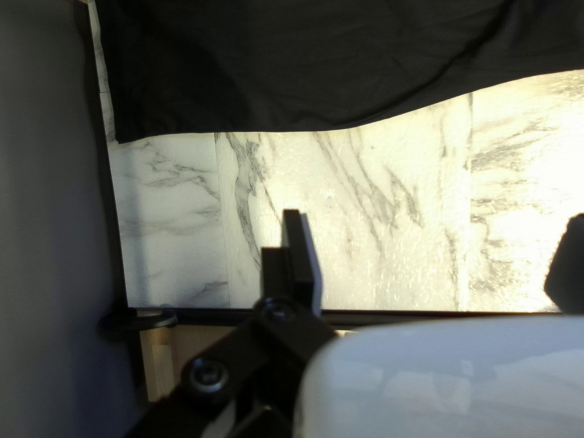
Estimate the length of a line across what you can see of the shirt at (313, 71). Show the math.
Physical size ≈ 53.6 cm
Edges: (108, 71), (564, 71)
Size in the image = 564 − 108 = 456 px
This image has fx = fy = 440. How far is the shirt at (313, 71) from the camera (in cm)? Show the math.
Distance = focal length × physical size / size in the image = 440 × 53.6 / 456 = 51.7 cm
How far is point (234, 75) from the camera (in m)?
0.545
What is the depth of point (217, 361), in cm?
9.5
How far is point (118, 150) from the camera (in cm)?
60.4
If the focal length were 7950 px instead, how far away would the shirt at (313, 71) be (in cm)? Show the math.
Distance = focal length × physical size / size in the image = 7950 × 53.6 / 456 = 934.5 cm
